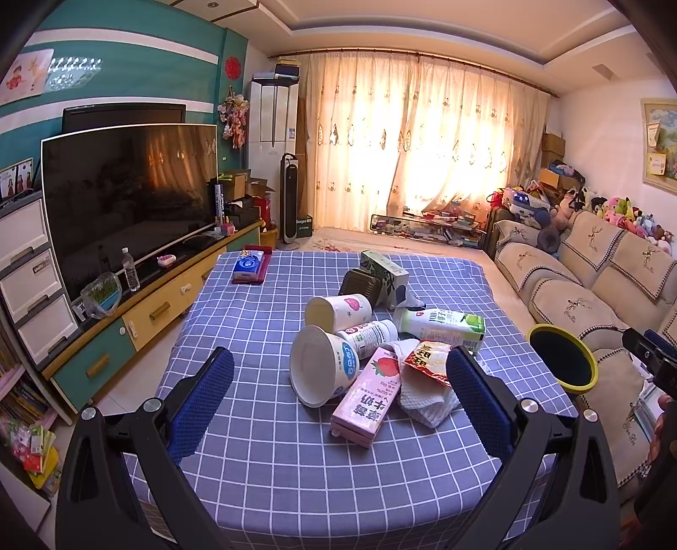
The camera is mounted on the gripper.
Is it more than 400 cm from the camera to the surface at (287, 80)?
no
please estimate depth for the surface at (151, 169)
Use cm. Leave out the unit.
123.6
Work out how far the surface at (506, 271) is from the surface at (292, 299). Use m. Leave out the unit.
2.007
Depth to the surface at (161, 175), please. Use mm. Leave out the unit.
1341
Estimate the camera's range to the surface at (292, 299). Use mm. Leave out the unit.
488
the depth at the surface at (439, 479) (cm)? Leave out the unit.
19.6
